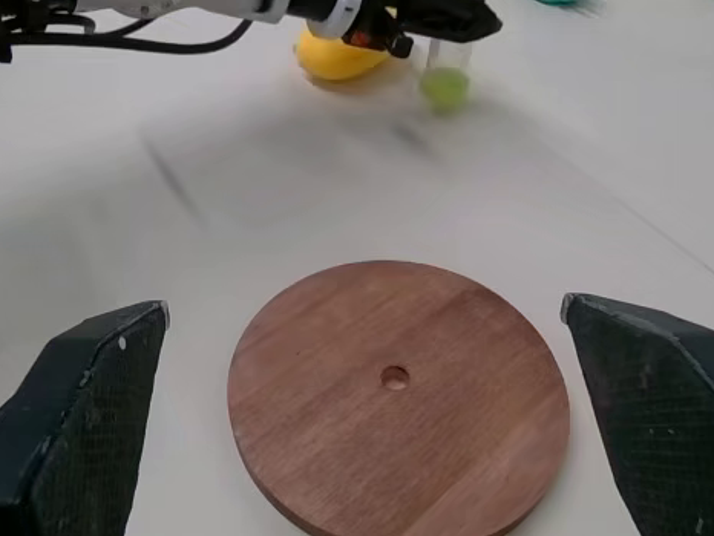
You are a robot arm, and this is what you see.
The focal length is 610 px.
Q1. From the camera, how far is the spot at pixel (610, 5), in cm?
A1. 57.9 centimetres.

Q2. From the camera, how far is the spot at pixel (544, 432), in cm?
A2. 24.2 centimetres.

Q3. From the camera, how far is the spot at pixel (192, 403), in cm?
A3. 25.4 centimetres.

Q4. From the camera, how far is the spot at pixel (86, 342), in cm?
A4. 7.4 centimetres.

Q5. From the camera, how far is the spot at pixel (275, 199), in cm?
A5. 35.4 centimetres.

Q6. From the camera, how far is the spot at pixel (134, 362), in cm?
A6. 8.2 centimetres.

